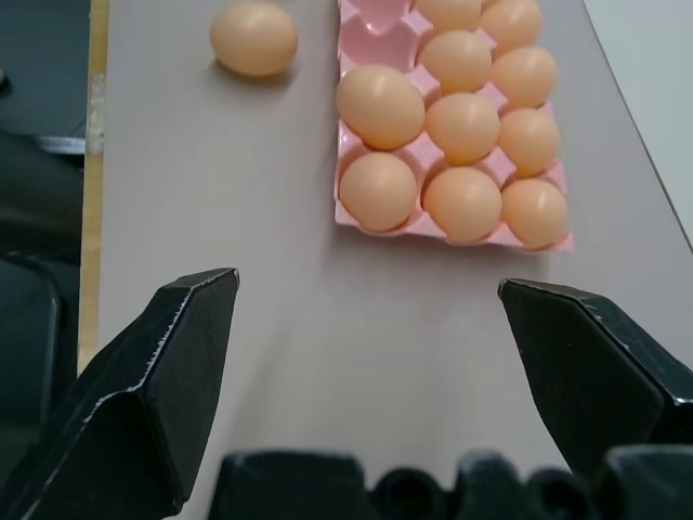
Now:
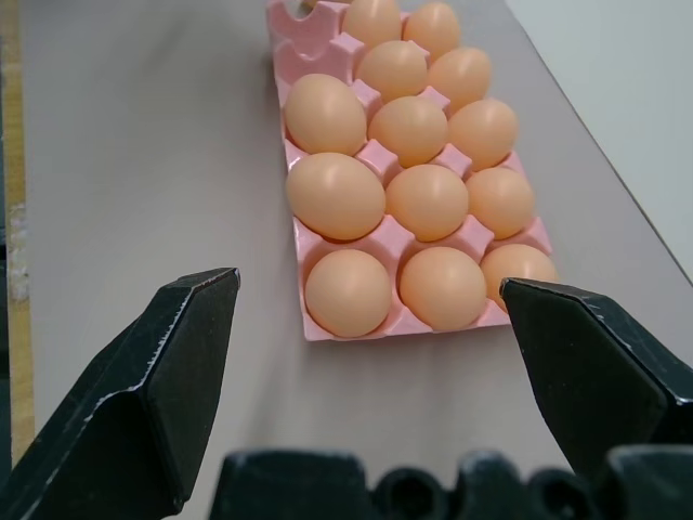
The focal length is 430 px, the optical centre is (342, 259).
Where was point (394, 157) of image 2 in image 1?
[437, 84]
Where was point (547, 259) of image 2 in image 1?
[561, 196]
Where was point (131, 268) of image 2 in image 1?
[190, 145]
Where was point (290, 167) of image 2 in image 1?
[343, 75]
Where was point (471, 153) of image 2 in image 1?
[509, 94]
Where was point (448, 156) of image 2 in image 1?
[487, 93]
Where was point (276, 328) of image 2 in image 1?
[308, 218]
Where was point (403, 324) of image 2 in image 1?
[422, 226]
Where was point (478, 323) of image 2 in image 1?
[488, 239]
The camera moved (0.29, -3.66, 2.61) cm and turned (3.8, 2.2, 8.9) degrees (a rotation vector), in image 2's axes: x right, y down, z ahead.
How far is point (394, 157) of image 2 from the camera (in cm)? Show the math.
Same point in image 1: (437, 84)
Lens distortion: small
Corrected for the turn = (437, 84) rotated by (-3.8, -2.2, -8.9) degrees = (393, 107)
Parallax in y = 107 - 157 = -50 px
Pixels from centre = 107 - 259 = -152 px
Depth = (focal length * move down - pixels from centre * move ahead) / parallax = (430 * (-3.66) - (-152) * 2.61) / (-50) = (-1573.8 - (-396.72)) / (-50) = -1177.08 / (-50) = 23.5 cm
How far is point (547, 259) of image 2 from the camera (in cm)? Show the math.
Same point in image 1: (561, 196)
Lens distortion: small
Corrected for the turn = (561, 196) rotated by (-3.8, -2.2, -8.9) degrees = (529, 195)
Parallax in y = 195 - 259 = -64 px
Pixels from centre = 195 - 259 = -64 px
Depth = (focal length * move down - pixels from centre * move ahead) / parallax = (430 * (-3.66) - (-64) * 2.61) / (-64) = (-1573.8 - (-167.04)) / (-64) = -1406.76 / (-64) = 22.0 cm
